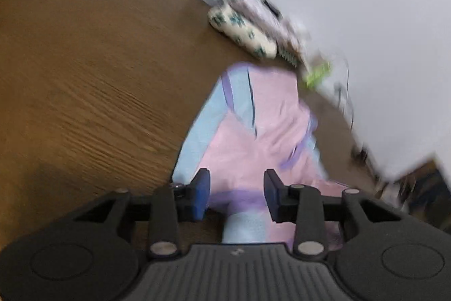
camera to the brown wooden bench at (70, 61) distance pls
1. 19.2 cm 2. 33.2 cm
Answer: 1
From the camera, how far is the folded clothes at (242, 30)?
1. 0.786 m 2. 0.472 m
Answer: 2
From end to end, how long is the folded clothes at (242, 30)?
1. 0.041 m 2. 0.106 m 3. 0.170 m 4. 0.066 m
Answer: 3
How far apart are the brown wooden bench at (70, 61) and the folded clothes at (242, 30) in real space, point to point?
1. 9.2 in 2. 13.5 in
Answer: 2
